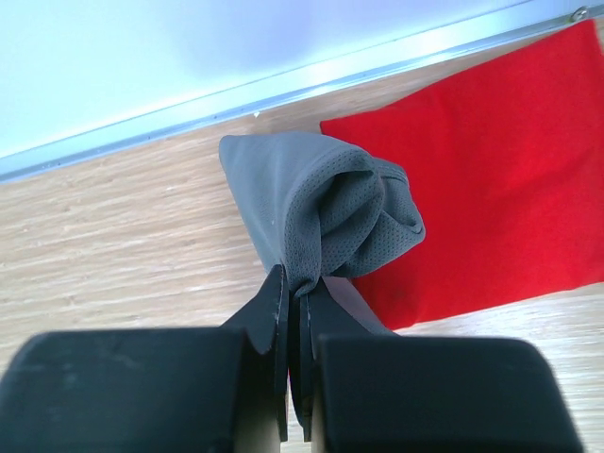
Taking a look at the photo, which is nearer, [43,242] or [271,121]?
[271,121]

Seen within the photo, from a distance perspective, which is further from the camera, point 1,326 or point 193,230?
point 1,326

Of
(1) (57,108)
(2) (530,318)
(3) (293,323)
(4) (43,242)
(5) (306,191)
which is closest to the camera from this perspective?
(3) (293,323)

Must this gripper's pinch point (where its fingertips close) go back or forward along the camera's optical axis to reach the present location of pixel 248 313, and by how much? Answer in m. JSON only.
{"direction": "back", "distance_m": 0.060}

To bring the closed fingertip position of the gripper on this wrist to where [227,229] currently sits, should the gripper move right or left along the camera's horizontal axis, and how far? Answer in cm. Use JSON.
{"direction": "left", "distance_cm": 7.8}

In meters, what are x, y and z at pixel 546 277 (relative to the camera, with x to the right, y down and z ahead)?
(0.202, 0.043, 0.304)

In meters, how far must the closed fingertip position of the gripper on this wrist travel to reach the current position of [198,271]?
0.28

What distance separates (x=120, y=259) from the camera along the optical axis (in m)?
0.43

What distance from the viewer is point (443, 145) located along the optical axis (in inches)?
12.37

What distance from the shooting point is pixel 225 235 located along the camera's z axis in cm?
39.6

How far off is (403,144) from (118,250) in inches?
13.25

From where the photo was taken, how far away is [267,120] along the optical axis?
381 millimetres

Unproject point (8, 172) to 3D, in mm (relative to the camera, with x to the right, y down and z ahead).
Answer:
(-375, -69, 465)

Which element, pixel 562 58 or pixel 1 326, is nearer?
pixel 562 58

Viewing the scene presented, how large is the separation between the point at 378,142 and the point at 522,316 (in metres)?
0.20

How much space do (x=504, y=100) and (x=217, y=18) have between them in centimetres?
24.1

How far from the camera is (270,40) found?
324 millimetres

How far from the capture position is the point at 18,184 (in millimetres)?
462

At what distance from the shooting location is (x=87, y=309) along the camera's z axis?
44.3cm

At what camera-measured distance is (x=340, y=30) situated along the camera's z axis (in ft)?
1.07

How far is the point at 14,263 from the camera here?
1.533ft

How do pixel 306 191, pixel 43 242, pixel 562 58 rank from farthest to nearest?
pixel 43 242 > pixel 562 58 > pixel 306 191

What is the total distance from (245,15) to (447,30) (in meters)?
0.18

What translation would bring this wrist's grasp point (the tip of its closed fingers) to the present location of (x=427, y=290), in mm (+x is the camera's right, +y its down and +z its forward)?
(110, 38, 170)

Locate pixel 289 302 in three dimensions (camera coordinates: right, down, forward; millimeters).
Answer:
(-4, 21, 100)

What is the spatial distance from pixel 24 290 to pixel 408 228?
1.682ft

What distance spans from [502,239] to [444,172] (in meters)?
0.07
